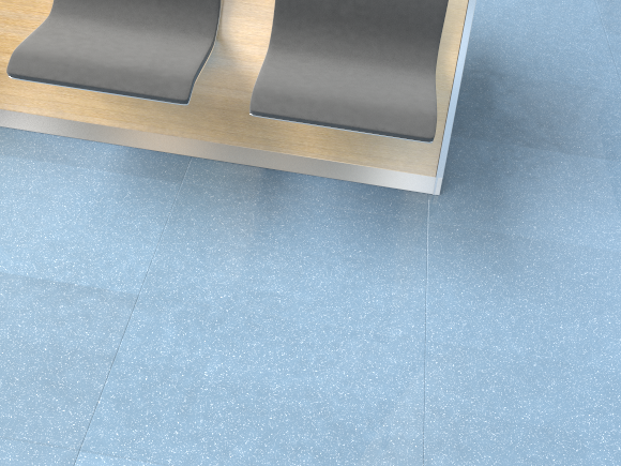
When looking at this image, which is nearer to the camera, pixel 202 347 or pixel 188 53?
pixel 202 347

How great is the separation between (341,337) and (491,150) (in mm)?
1058

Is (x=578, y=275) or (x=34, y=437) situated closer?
(x=34, y=437)

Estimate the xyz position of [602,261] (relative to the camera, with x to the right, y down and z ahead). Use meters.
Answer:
(0.84, 0.08, 2.76)

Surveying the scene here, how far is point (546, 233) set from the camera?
283 cm

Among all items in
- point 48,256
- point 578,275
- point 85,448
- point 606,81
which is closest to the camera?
point 85,448

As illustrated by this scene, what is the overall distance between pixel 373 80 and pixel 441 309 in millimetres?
656

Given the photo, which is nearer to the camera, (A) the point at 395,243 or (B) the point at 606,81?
(A) the point at 395,243

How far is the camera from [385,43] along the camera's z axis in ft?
9.00

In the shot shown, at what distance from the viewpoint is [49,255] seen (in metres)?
2.51

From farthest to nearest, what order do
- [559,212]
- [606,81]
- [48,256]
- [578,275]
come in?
[606,81] > [559,212] > [578,275] > [48,256]

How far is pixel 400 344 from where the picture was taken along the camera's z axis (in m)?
2.41

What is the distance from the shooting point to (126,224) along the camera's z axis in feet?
8.69

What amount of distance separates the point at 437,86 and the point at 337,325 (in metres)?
0.83

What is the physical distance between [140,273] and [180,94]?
481 millimetres

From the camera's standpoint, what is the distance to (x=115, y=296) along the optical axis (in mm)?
2427

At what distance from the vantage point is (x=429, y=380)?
2.33 m

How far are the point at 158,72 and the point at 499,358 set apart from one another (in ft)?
3.78

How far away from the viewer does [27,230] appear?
258 cm

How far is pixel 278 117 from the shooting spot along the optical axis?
2476 mm

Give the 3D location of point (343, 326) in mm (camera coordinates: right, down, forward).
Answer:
(83, 235, 2436)

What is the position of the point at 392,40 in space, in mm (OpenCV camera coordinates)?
(239, -562, 2740)

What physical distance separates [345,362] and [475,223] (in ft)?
2.37
